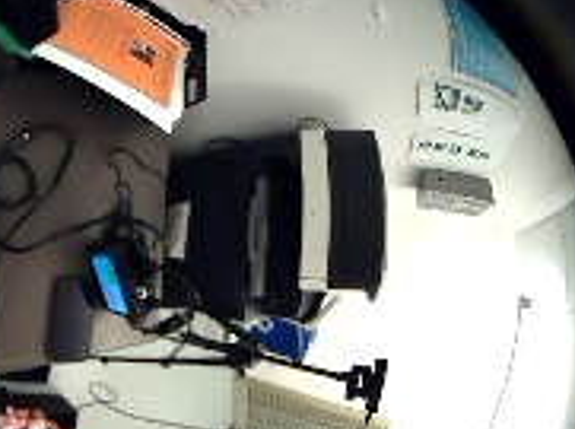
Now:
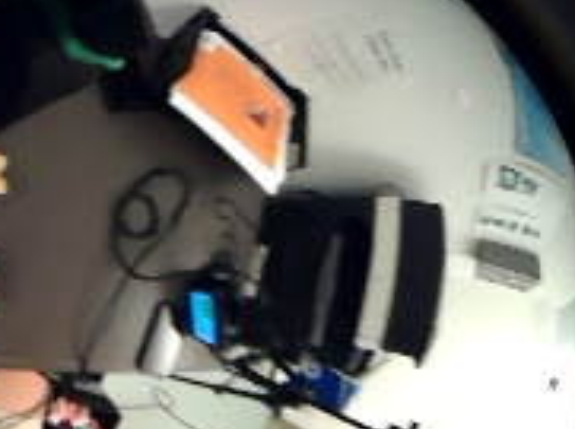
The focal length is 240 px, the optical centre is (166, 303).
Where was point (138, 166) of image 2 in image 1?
[6, 129]
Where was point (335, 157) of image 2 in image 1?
[246, 94]
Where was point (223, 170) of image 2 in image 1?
[114, 117]
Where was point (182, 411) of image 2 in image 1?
[143, 391]
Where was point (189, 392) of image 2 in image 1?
[139, 371]
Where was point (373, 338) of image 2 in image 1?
[317, 277]
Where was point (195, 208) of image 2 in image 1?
[82, 163]
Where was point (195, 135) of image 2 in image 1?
[74, 85]
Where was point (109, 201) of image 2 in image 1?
out of view
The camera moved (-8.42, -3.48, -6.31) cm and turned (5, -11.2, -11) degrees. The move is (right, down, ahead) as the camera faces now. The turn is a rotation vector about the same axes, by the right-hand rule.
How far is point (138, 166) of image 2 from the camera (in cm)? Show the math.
Same point in image 1: (6, 129)
Lens distortion: too large to triangulate
Estimated depth ≈ 39.5 cm
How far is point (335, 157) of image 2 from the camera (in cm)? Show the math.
Same point in image 1: (246, 94)
Lens distortion: too large to triangulate
Estimated depth ≈ 60.6 cm
